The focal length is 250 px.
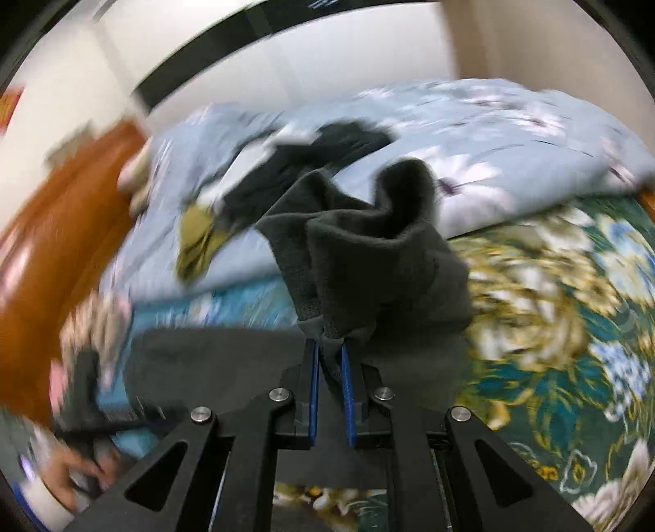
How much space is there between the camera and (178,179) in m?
0.772

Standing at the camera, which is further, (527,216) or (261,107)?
(261,107)

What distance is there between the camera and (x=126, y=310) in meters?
0.501

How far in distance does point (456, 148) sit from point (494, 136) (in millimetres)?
117

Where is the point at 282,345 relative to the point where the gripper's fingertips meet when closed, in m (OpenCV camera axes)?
(-0.053, 0.037, 0.156)

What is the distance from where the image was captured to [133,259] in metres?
0.619

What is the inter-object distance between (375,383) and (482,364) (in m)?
0.221

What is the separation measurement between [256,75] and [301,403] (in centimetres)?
160.7

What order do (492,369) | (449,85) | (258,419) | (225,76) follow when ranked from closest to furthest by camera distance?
(258,419), (492,369), (449,85), (225,76)

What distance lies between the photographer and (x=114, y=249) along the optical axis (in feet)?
3.117

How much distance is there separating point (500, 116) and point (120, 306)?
3.606ft

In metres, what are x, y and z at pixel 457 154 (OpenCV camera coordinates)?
(0.236, -0.234, 0.371)

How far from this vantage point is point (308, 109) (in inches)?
39.31

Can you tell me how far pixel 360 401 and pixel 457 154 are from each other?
18.12 inches

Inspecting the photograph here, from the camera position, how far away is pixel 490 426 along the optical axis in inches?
7.32

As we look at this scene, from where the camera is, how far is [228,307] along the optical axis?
1.434 feet

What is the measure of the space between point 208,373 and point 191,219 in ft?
1.211

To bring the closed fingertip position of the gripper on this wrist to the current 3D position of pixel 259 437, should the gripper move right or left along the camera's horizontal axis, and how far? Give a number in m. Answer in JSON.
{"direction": "left", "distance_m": 0.019}

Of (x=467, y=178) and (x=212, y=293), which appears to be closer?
(x=467, y=178)

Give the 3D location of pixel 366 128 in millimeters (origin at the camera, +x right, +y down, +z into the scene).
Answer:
(93, -370, 518)

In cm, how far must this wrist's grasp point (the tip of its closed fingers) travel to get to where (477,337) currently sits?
21.1

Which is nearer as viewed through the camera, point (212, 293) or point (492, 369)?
point (492, 369)

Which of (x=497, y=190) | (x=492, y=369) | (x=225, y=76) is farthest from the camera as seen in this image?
(x=225, y=76)

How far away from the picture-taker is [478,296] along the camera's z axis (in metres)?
0.278

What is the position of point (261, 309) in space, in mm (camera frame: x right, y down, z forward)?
(-108, 44, 404)

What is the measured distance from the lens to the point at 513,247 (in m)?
0.296

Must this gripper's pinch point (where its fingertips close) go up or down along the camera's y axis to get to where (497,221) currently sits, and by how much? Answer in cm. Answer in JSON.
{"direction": "up", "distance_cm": 12.9}
